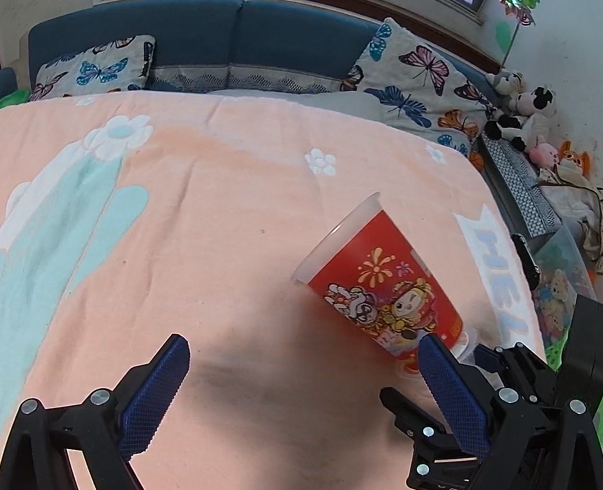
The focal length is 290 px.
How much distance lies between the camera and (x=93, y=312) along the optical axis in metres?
0.175

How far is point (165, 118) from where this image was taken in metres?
0.307

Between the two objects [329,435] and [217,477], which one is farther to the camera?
[329,435]

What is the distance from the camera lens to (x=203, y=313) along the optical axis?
0.198 meters

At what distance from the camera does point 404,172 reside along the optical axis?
1.156 feet

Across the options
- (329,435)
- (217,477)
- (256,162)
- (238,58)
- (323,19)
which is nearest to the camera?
(217,477)

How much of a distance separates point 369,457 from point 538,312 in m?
0.849

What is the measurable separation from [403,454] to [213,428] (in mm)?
143

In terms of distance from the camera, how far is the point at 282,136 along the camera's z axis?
0.332 metres

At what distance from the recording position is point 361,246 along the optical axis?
0.171 meters

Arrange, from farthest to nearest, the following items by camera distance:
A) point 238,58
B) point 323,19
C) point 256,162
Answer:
point 238,58 → point 323,19 → point 256,162

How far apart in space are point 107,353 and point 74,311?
0.047 meters

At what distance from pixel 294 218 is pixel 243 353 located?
13.1cm

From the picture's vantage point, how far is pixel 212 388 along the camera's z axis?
17.1 cm

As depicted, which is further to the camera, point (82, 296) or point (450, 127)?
point (450, 127)

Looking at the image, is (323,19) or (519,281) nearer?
(519,281)

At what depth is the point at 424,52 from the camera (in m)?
0.797

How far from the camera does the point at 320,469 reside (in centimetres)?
15.4

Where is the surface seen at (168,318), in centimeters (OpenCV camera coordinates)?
(-9.7, 5.3, 19.0)

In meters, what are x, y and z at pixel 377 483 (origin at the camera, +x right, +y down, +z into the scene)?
(0.056, 0.173, 0.152)

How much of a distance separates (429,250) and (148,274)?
27.0 cm

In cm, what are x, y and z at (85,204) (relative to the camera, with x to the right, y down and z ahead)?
(-20.8, -4.2, 22.1)

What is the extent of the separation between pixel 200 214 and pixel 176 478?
21.3 cm
